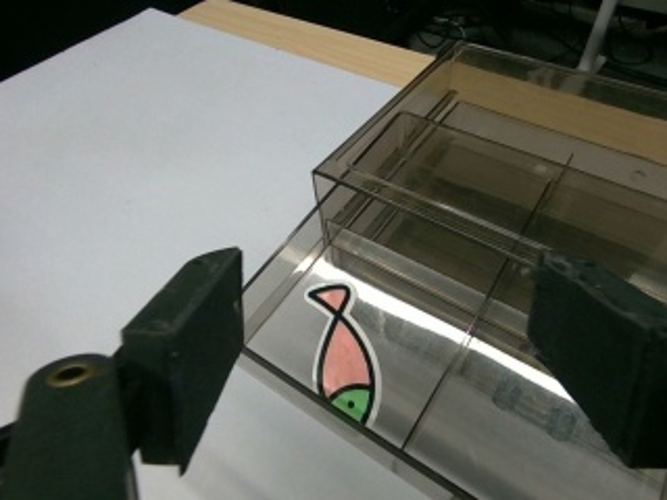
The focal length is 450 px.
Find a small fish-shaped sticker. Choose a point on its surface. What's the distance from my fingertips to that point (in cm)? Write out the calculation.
Where the fingertips would meet: at (383, 276), depth: about 11.2 cm
Small fish-shaped sticker: at (347, 365), depth: about 15.9 cm
Forward = object depth - fingertip depth = 15.9 - 11.2 = 4.7 cm
Right of the fingertips: about -0.9 cm
Down from the fingertips: about 3.4 cm
Straight-line distance = sqrt(forward^2 + right^2 + down^2) = sqrt(4.7^2 + (-0.9)^2 + 3.4^2) = 5.9 cm
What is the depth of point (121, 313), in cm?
26.8
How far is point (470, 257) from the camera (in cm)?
17.1
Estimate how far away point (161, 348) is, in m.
0.064
